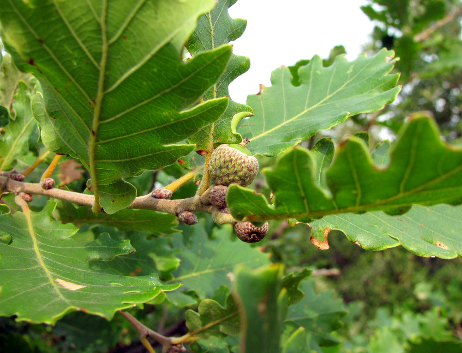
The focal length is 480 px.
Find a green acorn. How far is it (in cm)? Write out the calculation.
Location: (232, 165)
Endpoints: (208, 165), (258, 165)
Apparent span = 258 − 208 = 50 px
True span ≈ 1.3 cm
Distance = focal length × true span / apparent span = 480 × 1.3 / 50 = 12.5 cm
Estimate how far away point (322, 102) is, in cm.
16.0
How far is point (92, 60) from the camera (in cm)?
9.9
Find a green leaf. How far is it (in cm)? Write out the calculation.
Location: (318, 100)
Endpoints: (240, 132), (392, 66)
Apparent span = √((392 − 240)² + (132 − 66)²) = 166 px
True span ≈ 5.5 cm
Distance = focal length × true span / apparent span = 480 × 5.5 / 166 = 15.9 cm
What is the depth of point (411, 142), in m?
0.086
